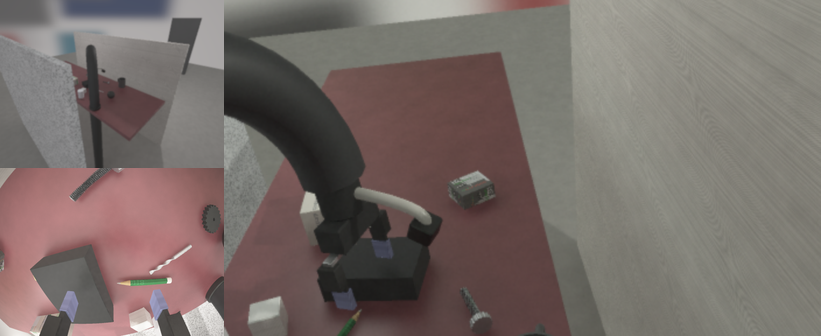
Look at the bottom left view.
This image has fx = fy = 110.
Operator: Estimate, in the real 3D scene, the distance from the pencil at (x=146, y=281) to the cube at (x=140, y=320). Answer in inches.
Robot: 3.6 inches
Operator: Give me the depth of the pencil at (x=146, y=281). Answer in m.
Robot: 0.167 metres
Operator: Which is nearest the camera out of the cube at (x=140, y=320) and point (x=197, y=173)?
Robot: point (x=197, y=173)
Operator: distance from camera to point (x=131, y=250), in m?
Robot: 0.155 metres
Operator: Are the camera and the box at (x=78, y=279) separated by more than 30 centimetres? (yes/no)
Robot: no
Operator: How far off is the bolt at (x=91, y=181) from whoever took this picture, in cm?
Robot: 10.3 centimetres
